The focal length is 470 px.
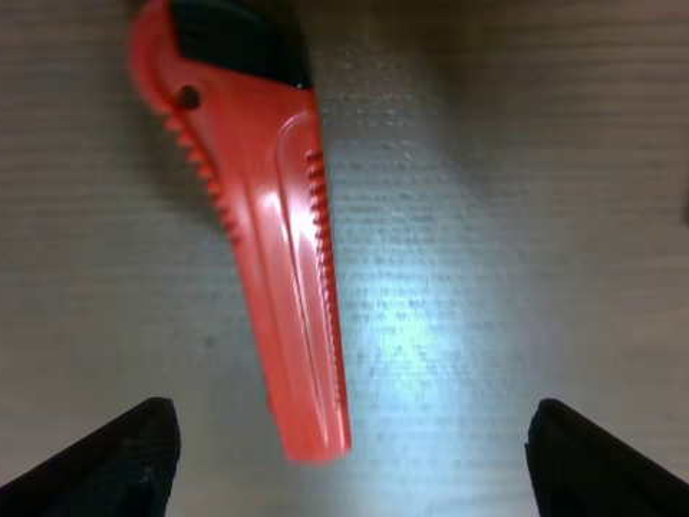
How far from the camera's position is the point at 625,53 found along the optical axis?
0.109 metres

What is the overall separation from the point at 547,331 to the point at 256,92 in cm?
11.3

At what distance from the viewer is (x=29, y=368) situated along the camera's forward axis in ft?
0.489

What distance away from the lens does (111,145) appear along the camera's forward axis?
0.116m

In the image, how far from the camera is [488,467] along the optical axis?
17.8 centimetres

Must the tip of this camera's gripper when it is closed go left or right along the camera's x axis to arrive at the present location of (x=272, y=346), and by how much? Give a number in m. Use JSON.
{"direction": "left", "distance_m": 0.020}

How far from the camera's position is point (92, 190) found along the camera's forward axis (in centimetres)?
12.2

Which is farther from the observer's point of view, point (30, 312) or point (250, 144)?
point (30, 312)

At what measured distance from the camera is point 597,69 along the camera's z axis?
0.111 m

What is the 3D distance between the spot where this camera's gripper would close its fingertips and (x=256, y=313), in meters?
0.042

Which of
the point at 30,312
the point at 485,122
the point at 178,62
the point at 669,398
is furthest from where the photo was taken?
the point at 669,398

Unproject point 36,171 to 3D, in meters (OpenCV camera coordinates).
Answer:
(-0.079, -0.022, 0.119)

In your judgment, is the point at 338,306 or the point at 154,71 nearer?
the point at 154,71

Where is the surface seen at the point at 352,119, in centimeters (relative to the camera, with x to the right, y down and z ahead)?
(0.2, -3.4, 11.5)

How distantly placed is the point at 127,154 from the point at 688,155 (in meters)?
0.146

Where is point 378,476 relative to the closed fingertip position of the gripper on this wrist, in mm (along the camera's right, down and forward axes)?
(13, 50, 83)

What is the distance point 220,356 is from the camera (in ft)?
0.488

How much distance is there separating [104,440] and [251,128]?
0.209ft

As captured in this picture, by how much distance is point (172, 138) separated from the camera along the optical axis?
116 millimetres

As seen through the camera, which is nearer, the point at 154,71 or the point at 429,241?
the point at 154,71

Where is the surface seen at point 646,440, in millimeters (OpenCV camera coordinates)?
(114, 69, 173)

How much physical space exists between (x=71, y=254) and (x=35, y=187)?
0.066ft

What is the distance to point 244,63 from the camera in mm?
94

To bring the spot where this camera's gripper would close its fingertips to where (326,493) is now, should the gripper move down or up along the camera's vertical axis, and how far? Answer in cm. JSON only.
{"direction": "down", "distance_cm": 5.8}

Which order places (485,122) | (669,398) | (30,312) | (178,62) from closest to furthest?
(178,62) < (485,122) < (30,312) < (669,398)

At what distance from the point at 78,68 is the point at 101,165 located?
0.023m

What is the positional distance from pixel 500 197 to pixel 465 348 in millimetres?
51
